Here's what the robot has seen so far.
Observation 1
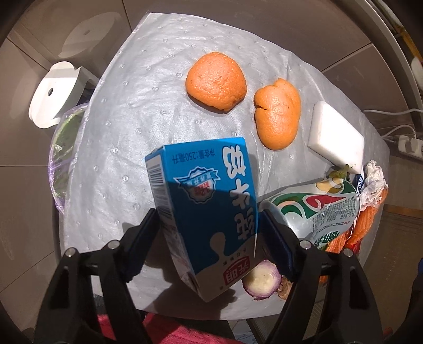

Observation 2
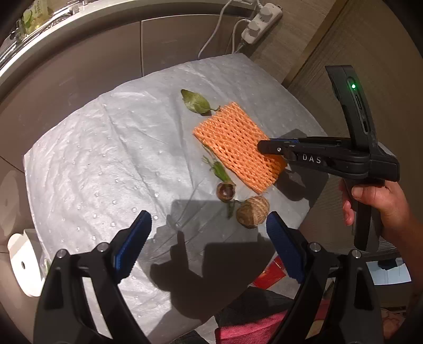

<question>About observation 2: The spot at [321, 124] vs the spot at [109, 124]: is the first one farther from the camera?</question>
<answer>yes</answer>
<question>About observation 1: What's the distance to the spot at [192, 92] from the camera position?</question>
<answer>12.6 centimetres</answer>
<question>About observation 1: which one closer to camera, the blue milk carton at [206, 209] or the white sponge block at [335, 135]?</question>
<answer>the blue milk carton</answer>
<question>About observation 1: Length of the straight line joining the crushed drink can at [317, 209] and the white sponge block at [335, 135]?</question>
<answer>10.7 centimetres</answer>
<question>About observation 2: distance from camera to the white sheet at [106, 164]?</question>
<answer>18.4 centimetres</answer>
